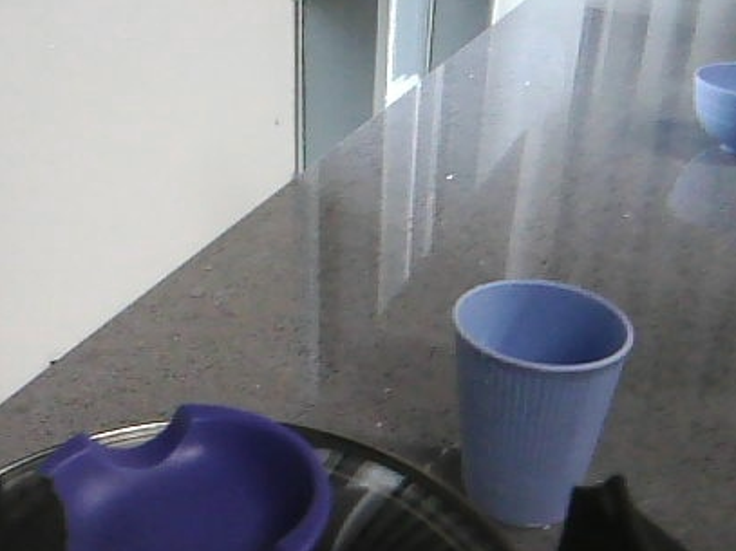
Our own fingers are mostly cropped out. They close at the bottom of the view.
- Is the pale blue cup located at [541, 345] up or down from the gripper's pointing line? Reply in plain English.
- In the gripper's frame, the vertical direction toward the pale blue cup located at [541, 345] is down.
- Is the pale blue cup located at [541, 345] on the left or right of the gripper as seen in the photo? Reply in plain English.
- Relative to the gripper, the pale blue cup located at [541, 345] is on the right.
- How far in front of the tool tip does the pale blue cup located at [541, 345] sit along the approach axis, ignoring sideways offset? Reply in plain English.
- Counting only the direction the gripper points, the pale blue cup located at [541, 345] is ahead of the jaw tips by 0.318 metres.
